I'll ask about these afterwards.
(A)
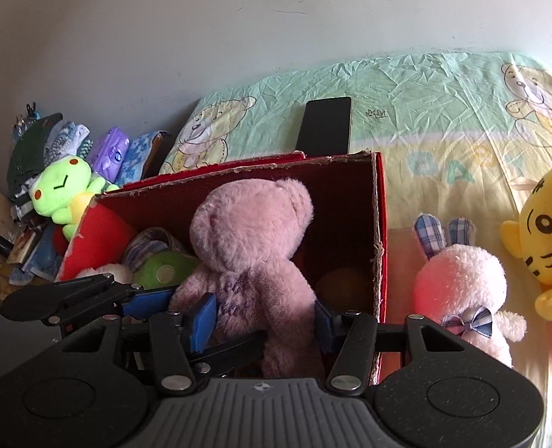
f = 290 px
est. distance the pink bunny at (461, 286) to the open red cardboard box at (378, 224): 8 centimetres
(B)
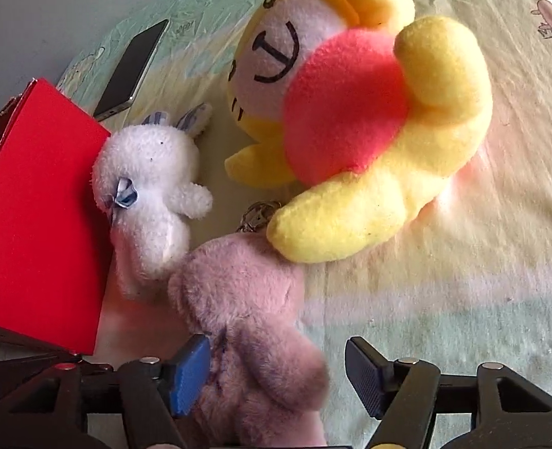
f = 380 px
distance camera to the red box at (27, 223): 23 centimetres
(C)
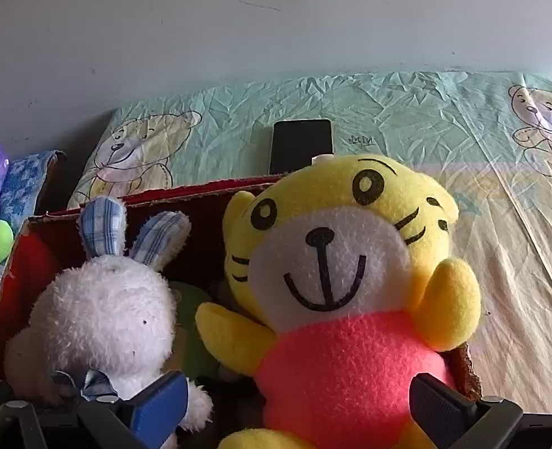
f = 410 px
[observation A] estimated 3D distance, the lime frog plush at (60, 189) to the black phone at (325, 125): 46 centimetres
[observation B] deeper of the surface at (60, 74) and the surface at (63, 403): the surface at (60, 74)
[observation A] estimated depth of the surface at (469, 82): 34 centimetres
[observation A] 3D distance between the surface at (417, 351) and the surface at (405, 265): 20 centimetres
